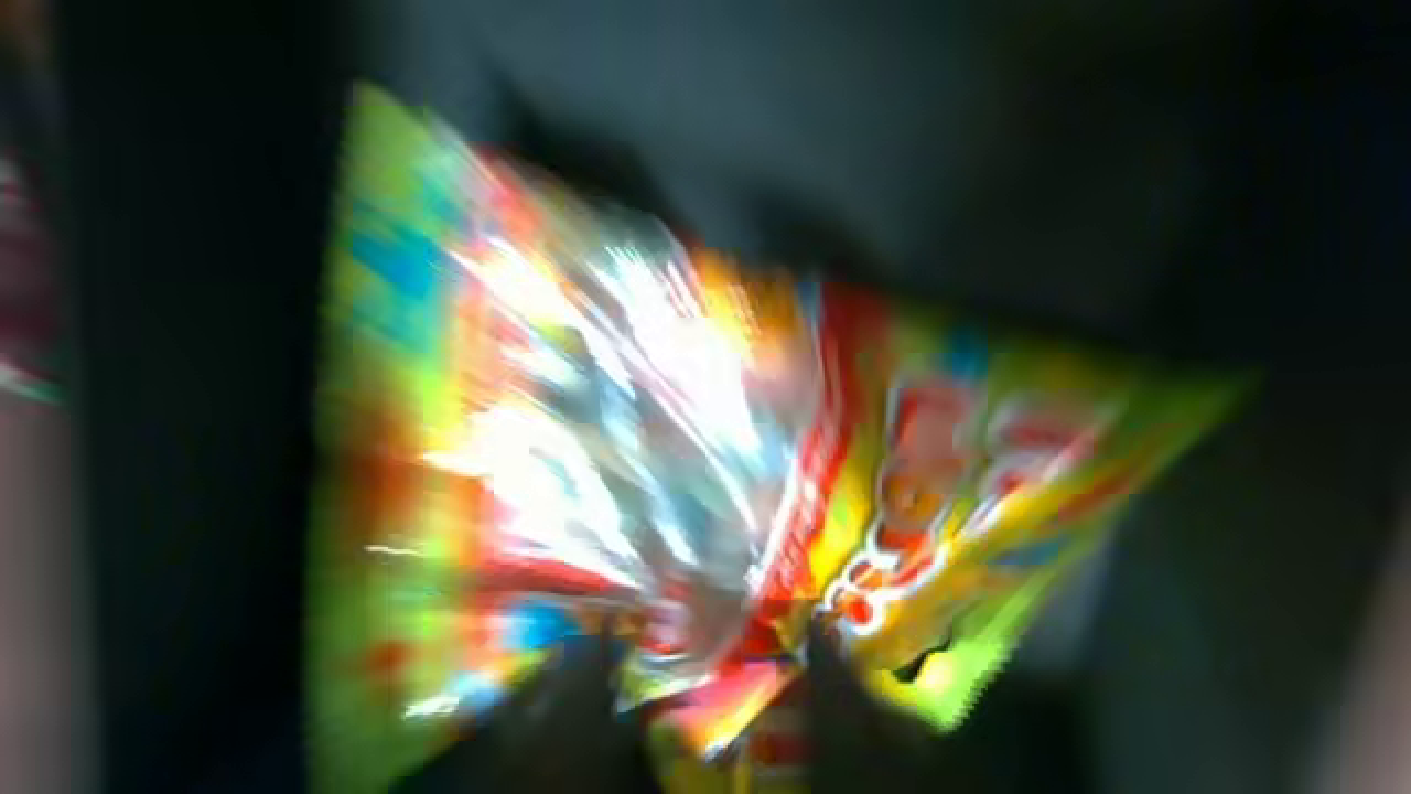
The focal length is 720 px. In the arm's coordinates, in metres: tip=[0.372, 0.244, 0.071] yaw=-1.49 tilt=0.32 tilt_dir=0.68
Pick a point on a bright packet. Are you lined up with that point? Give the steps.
Bright packet: at (728, 442)
Going straight down, the gripper lands at: (749, 520)
Error right in the picture ~ -0.005 m
Error up in the picture ~ 0.015 m
Picture right, in the arm's axes = (cos(yaw), sin(yaw)) = (cos(-1.49), sin(-1.49)) = (0.081, -0.997)
Picture up, in the arm's axes = (-sin(yaw), cos(yaw)) = (0.997, 0.081)
Move = error right * picture right + error up * picture up = -0.005 * (0.081, -0.997) + 0.015 * (0.997, 0.081) = (0.015, 0.006) m
Goal = tip + move = (0.372, 0.244) + (0.015, 0.006) = (0.387, 0.250) m
Length of the move = sqrt(0.015**2 + 0.006**2) = 0.016 m
Lined up (within 0.02 m)? 0.016 < 0.02, so yes
